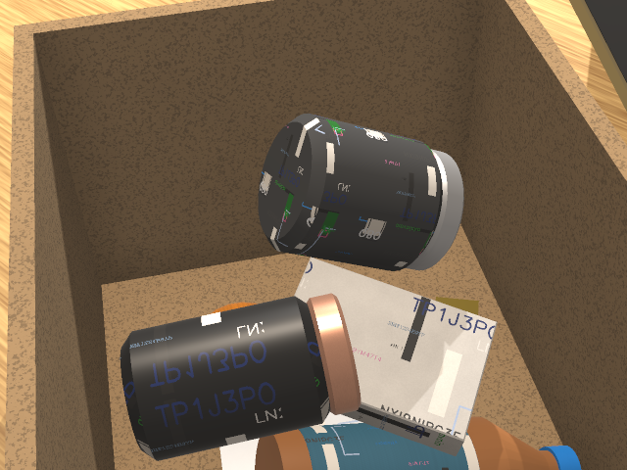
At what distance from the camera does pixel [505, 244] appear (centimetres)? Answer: 66.2
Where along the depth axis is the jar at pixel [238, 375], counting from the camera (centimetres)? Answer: 44.9
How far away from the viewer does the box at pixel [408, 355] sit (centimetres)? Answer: 52.6
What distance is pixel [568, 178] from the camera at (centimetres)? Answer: 53.5
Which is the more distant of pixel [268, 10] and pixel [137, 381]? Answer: pixel [268, 10]
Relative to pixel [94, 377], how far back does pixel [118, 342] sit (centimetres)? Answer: 9.8
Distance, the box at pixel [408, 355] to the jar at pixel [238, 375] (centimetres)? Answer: 11.4
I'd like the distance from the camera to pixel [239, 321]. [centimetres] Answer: 46.4
